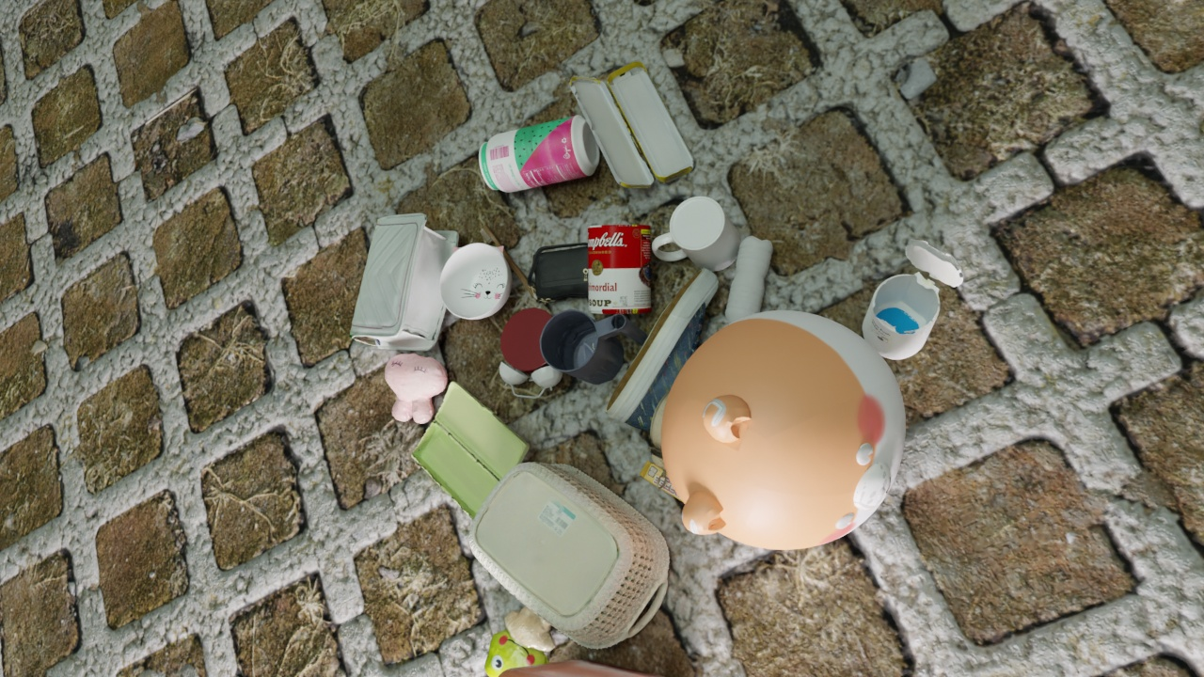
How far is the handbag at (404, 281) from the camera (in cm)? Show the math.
Endpoints: (421, 213), (389, 349)
Actual span ≈ 21.5 cm
Apparent span = sqrt((421 - 389)^2 + (349 - 213)^2) = 140 px
Focal length ≈ 860 px
Depth = focal length * actual span / apparent span = 860 * 21.5 / 140 = 132.1 cm
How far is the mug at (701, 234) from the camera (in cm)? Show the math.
Endpoints: (652, 242), (740, 242)
Actual span ≈ 11.7 cm
Apparent span = 740 - 652 = 88 px
Depth = focal length * actual span / apparent span = 860 * 11.7 / 88 = 114.3 cm
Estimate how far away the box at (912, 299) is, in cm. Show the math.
Endpoints: (941, 250), (878, 353)
Actual span ≈ 13.9 cm
Apparent span = sqrt((941 - 878)^2 + (353 - 250)^2) = 121 px
Depth = focal length * actual span / apparent span = 860 * 13.9 / 121 = 98.8 cm
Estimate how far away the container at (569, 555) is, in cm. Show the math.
Endpoints: (491, 491), (655, 615)
Actual span ≈ 26.0 cm
Apparent span = sqrt((655 - 491)^2 + (615 - 491)^2) = 206 px
Depth = focal length * actual span / apparent span = 860 * 26.0 / 206 = 108.5 cm
